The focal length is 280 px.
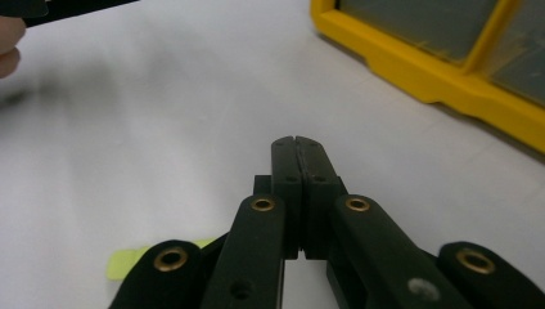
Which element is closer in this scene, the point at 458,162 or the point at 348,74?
the point at 458,162

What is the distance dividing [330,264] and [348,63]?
18.4 cm

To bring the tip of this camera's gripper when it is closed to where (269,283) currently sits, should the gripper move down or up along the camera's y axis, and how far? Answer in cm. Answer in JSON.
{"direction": "down", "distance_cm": 1.7}

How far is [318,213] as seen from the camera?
0.259 feet

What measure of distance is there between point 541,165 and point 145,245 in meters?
0.21

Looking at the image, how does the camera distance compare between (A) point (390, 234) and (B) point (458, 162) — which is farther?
(B) point (458, 162)

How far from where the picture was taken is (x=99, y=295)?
0.397ft

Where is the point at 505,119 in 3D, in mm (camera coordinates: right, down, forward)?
(128, -19, 152)

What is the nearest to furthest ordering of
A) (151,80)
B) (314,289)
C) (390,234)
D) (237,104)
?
1. (390,234)
2. (314,289)
3. (237,104)
4. (151,80)

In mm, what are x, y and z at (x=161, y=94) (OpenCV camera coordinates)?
(-83, -45, 210)

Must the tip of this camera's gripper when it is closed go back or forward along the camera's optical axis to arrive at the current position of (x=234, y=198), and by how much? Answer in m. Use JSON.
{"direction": "forward", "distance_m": 0.037}

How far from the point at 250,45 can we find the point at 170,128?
0.368ft

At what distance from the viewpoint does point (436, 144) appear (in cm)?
16.6

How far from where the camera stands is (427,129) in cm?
17.5

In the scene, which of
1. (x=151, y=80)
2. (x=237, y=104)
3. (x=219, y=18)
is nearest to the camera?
(x=237, y=104)

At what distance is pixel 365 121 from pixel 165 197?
0.13m

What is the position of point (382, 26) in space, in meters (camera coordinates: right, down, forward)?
(0.080, -0.093, 0.202)

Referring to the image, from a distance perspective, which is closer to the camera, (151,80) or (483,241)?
(483,241)

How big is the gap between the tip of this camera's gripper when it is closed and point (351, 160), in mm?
62

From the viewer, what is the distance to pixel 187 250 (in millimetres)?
61

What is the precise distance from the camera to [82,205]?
0.15m

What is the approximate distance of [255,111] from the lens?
0.19 metres

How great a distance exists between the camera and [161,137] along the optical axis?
18.1 cm

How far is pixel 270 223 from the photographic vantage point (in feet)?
0.22

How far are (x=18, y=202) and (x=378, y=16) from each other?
25.6 centimetres

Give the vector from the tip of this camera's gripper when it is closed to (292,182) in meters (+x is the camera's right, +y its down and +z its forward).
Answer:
(-0.003, 0.001, -0.033)

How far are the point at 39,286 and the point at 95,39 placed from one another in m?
0.23
